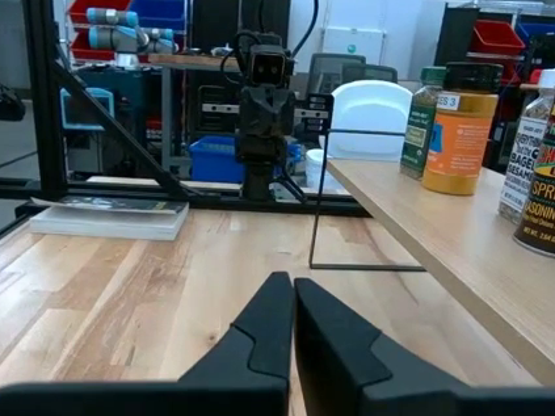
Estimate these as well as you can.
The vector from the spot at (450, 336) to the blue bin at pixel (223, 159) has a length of 1.877 m.
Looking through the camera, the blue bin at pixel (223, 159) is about 2.215 m away.
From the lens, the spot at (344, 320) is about 0.079 m away.
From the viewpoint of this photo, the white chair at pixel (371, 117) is 1.856 m away.
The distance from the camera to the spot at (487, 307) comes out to 0.200 m.
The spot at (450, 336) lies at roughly 0.436 m from the camera.
